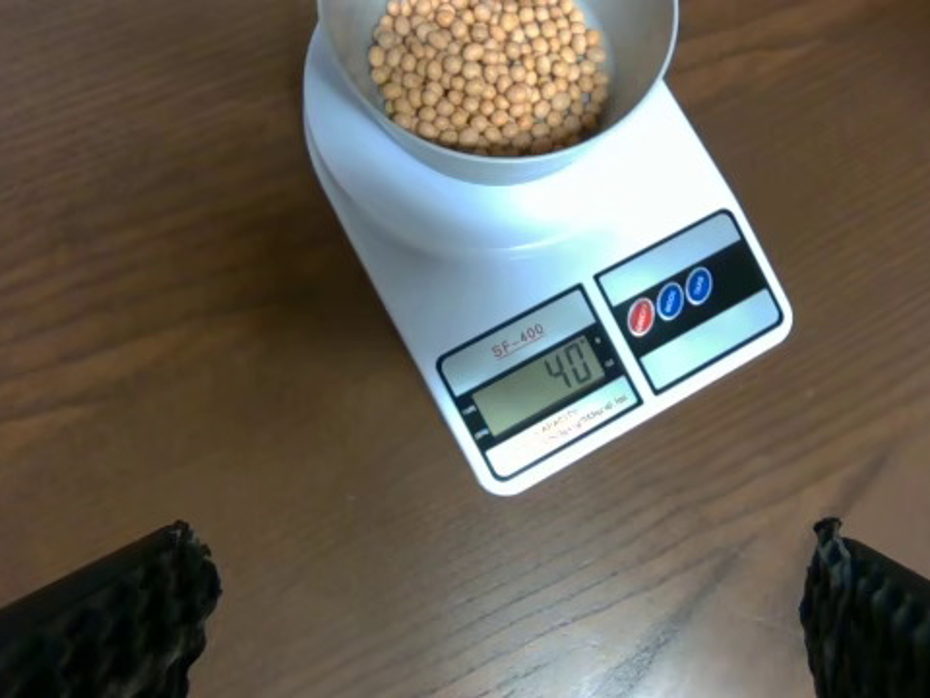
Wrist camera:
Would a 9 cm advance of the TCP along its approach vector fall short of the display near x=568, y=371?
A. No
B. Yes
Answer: B
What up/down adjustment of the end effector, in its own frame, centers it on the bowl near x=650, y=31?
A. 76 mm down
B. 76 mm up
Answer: B
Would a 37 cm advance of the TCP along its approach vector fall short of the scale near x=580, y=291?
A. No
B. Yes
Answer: A
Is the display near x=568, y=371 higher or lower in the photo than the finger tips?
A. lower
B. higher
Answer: B
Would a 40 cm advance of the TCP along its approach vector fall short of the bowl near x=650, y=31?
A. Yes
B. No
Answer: B
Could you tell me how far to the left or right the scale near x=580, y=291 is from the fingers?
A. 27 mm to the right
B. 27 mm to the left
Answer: A
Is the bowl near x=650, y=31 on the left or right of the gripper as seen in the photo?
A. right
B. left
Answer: A
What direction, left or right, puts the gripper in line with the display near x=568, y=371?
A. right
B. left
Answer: A
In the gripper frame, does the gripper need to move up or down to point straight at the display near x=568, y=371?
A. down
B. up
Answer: A
